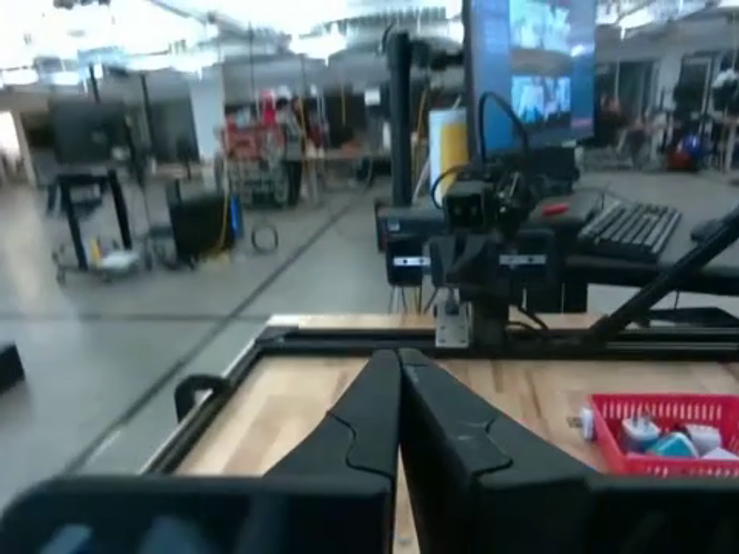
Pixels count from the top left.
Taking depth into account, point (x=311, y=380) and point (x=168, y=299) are three hundred fourteen centimetres apart.
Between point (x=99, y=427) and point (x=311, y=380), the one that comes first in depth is point (x=311, y=380).
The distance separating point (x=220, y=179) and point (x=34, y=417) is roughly three hundred twenty-four centimetres.
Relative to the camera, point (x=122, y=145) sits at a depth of three hundred fifty-two centimetres.
